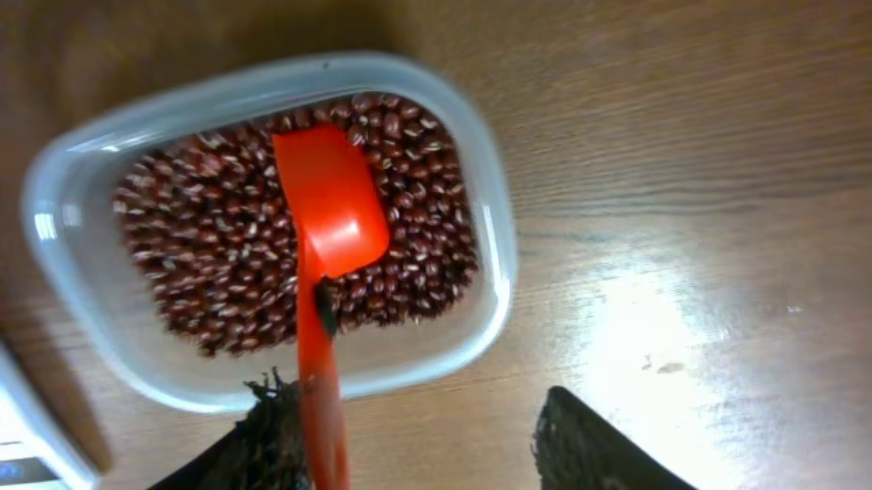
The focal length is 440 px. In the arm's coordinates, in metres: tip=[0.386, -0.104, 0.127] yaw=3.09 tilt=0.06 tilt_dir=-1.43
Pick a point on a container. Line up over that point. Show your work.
Container: pixel (398, 355)
Where the gripper would land: (435, 255)
Gap right in the image: about -0.014 m
Gap up in the image: about -0.037 m
Image right, in the arm's axes = (cos(yaw), sin(yaw)) = (cos(3.09), sin(3.09)) = (-0.999, 0.052)
Image up, in the arm's axes = (-sin(yaw), cos(yaw)) = (-0.052, -0.999)
Move = gap right * image right + gap up * image up = -0.014 * (-0.999, 0.052) + (-0.037) * (-0.052, -0.999) = (0.016, 0.036) m
Target = tip + move = (0.386, -0.104) + (0.016, 0.036) = (0.402, -0.068) m
Length of the move = sqrt(0.016^2 + 0.036^2) = 0.039 m
Lined up already (within 0.02 m)? 0.039 >= 0.02, so no
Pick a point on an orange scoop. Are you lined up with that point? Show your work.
Orange scoop: pixel (324, 177)
Where the gripper would land: (435, 255)
Gap right in the image: about -0.038 m
Gap up in the image: about 0.034 m
Image right, in the arm's axes = (cos(yaw), sin(yaw)) = (cos(3.09), sin(3.09)) = (-0.999, 0.052)
Image up, in the arm's axes = (-sin(yaw), cos(yaw)) = (-0.052, -0.999)
Move = gap right * image right + gap up * image up = -0.038 * (-0.999, 0.052) + 0.034 * (-0.052, -0.999) = (0.036, -0.036) m
Target = tip + move = (0.386, -0.104) + (0.036, -0.036) = (0.422, -0.140) m
Length of the move = sqrt(0.036^2 + (-0.036)^2) = 0.051 m
Lined up (within 0.02 m)? 0.051 >= 0.02, so no
